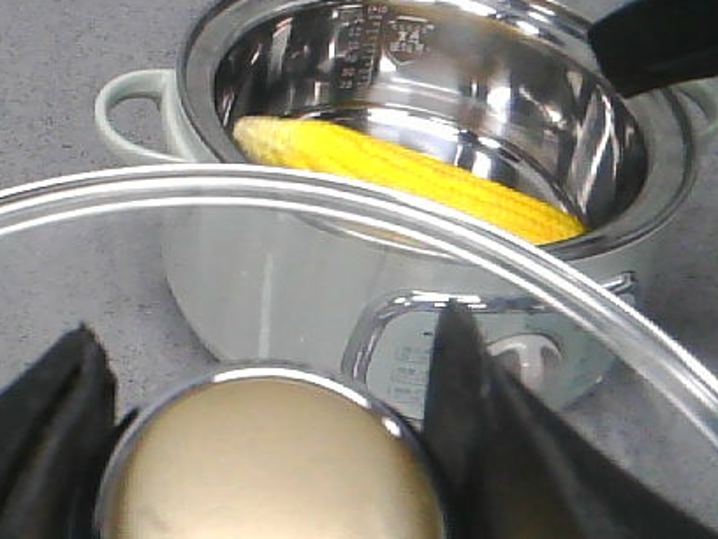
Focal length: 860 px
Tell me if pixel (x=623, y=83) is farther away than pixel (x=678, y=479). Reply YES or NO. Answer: NO.
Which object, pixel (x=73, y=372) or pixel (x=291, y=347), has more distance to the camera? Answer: Pixel (x=291, y=347).
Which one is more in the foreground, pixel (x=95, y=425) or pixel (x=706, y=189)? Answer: Pixel (x=95, y=425).
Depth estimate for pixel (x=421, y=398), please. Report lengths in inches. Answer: About 13.7 inches.
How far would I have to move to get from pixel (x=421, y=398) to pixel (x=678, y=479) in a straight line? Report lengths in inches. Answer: About 6.0 inches.
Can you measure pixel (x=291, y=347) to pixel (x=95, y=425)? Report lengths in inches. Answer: About 10.0 inches.
